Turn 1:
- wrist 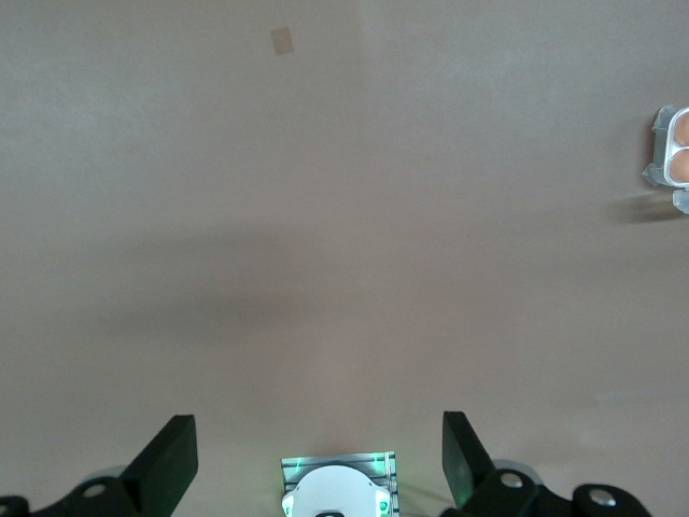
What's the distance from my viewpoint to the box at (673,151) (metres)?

I'd estimate 0.531 metres.

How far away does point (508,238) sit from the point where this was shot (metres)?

I'd estimate 0.594 metres.

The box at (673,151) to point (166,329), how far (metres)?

Around 0.748 metres, point to point.

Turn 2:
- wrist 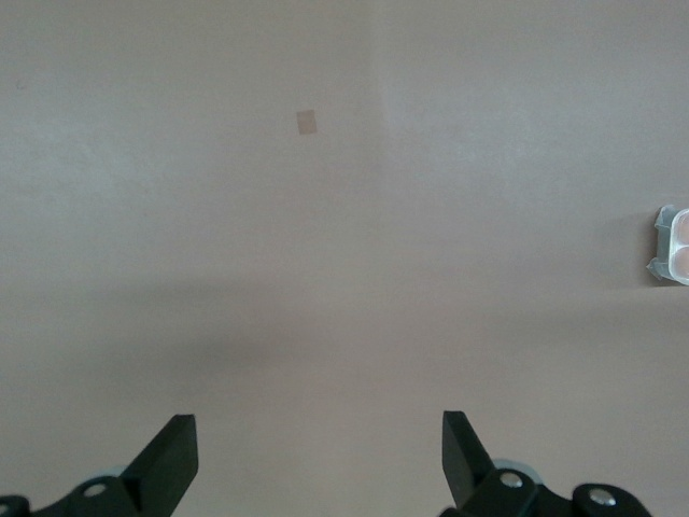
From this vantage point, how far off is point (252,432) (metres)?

The depth is 0.611 metres.

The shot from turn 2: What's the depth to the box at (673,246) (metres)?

It's about 0.551 metres away.

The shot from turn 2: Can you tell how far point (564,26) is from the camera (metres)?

Maybe 0.532 metres.

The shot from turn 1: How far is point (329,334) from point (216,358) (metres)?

About 0.184 metres.

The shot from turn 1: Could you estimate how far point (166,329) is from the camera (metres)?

Depth: 0.642 metres.

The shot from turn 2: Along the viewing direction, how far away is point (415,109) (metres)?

Close to 0.546 metres.

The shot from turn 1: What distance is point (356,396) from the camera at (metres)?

Around 0.672 metres.

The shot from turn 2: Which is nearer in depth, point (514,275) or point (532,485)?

Point (532,485) is closest.

